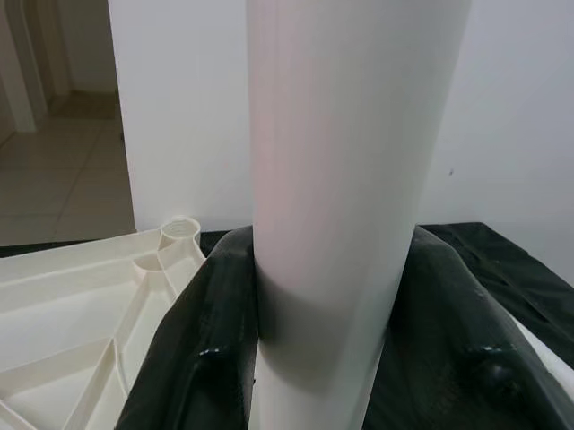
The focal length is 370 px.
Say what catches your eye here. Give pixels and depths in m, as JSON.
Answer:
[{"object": "upright leg", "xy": [345, 179], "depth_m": 0.059}]

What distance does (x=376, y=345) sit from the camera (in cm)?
8.0

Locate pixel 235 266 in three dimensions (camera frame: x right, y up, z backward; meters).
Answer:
(-0.011, -0.010, -0.072)

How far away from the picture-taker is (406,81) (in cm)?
5.5

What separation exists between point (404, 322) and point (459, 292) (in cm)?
1.4

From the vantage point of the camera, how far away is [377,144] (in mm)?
57

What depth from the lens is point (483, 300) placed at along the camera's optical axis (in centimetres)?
6.1

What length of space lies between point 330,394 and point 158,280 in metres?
0.435

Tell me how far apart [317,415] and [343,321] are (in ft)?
0.105

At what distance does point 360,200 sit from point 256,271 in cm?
2.9

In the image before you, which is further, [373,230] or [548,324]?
[548,324]

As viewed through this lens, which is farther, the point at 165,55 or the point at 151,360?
the point at 165,55

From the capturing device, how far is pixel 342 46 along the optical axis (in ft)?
0.173

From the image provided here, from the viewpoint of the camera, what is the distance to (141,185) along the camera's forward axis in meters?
0.474

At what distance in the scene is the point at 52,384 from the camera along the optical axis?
0.347 metres

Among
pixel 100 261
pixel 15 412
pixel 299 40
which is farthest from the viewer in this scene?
pixel 100 261

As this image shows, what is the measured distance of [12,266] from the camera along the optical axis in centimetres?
42.4

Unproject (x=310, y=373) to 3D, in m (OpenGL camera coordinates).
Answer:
(0.004, -0.035, -0.079)
